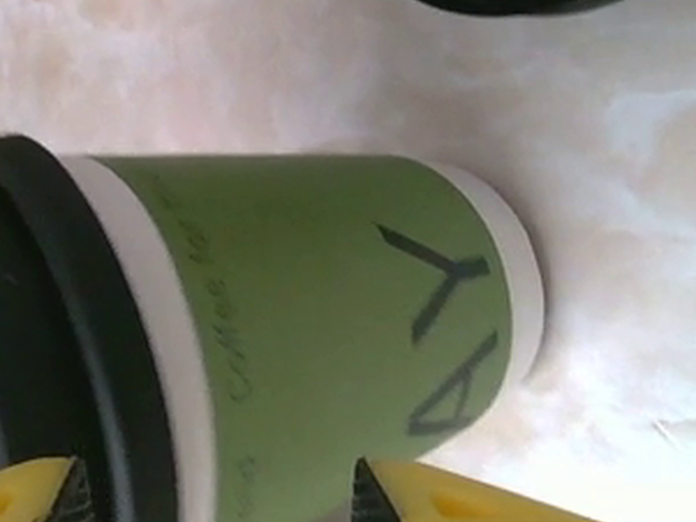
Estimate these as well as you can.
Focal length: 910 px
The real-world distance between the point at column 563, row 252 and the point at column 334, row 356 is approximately 7.1 cm.
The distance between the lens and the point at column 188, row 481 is 13.3 cm.
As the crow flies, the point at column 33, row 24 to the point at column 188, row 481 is 25.7 cm.
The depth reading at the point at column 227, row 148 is 27.3 cm.
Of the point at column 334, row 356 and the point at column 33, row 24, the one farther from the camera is the point at column 33, row 24.
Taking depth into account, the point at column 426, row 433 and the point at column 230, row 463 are 5.6 cm apart.
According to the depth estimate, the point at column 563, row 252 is 20.6 cm from the camera.
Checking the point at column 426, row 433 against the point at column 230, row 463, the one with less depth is the point at column 230, row 463.
